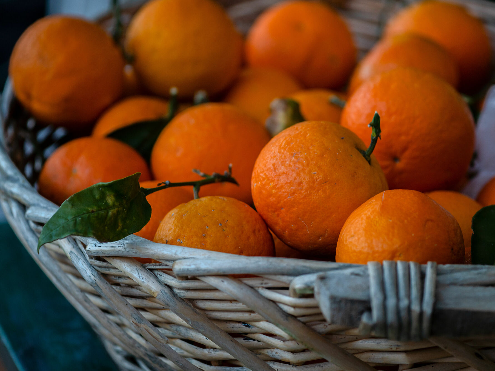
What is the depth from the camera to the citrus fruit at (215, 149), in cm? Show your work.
Edge pixels: (158, 136), (254, 162)
Actual size across the view ≈ 5.8 cm
Apparent size = √((254 - 158)² + (162 - 136)²) = 99 px
Focal length ≈ 1660 px
Distance from the camera = focal length × actual size / apparent size = 1660 × 5.8 / 99 = 97.3 cm
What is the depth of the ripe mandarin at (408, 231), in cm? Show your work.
Edge pixels: (336, 243), (464, 243)
Actual size across the view ≈ 6.6 cm
Apparent size = 464 - 336 = 128 px
Distance from the camera = focal length × actual size / apparent size = 1660 × 6.6 / 128 = 85.6 cm
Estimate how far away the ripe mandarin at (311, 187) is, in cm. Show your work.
Edge pixels: (354, 133), (273, 232)
Actual size across the view ≈ 6.9 cm
Apparent size = √((354 - 273)² + (232 - 133)²) = 128 px
Distance from the camera = focal length × actual size / apparent size = 1660 × 6.9 / 128 = 89.5 cm
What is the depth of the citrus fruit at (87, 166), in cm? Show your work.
Edge pixels: (38, 190), (145, 161)
Actual size across the view ≈ 6.5 cm
Apparent size = √((145 - 38)² + (190 - 161)²) = 111 px
Distance from the camera = focal length × actual size / apparent size = 1660 × 6.5 / 111 = 97.2 cm
